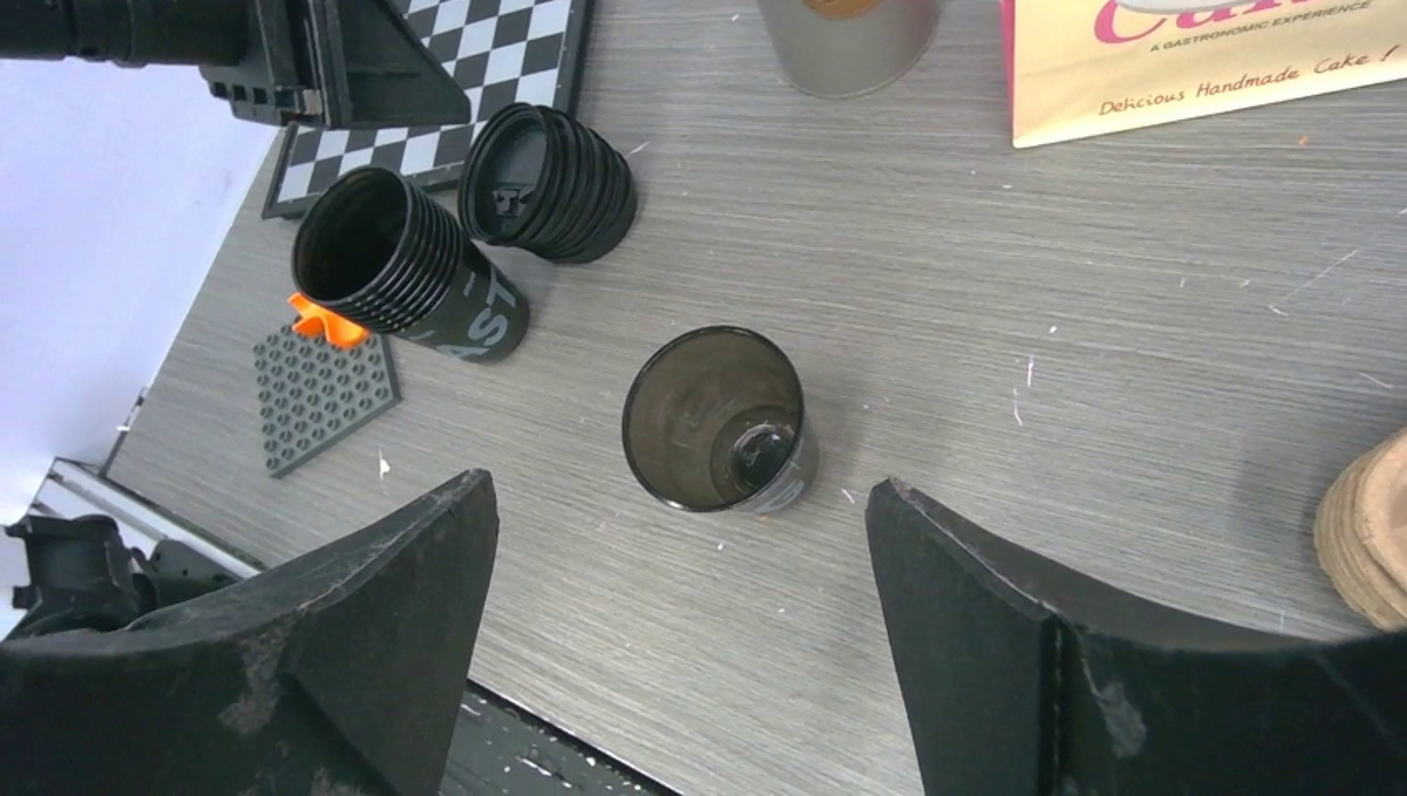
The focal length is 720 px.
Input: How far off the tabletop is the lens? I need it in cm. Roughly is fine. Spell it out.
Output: thirty-nine centimetres
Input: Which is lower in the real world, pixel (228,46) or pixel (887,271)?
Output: pixel (887,271)
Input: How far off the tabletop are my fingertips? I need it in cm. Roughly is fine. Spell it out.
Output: twenty-five centimetres
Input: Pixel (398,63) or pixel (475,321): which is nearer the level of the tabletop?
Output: pixel (475,321)
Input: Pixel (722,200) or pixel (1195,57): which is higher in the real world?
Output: pixel (1195,57)
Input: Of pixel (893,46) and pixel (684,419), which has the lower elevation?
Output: pixel (893,46)
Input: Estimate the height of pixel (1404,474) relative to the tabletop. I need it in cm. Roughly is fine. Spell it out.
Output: seven centimetres
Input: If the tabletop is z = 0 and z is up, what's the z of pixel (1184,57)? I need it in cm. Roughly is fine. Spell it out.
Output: four centimetres
